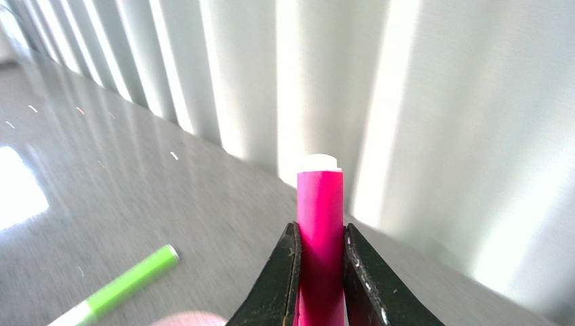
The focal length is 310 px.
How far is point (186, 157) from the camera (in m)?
0.601
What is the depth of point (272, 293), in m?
0.067
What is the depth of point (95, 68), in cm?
85.3
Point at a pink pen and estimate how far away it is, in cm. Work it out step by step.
Position in the image: (320, 176)
Opposite edges: (301, 240), (343, 240)
Span in pixels = 343 - 301 = 42 px
True span: about 1.3 cm
Depth = focal length * true span / span in pixels = 310 * 1.3 / 42 = 9.6 cm
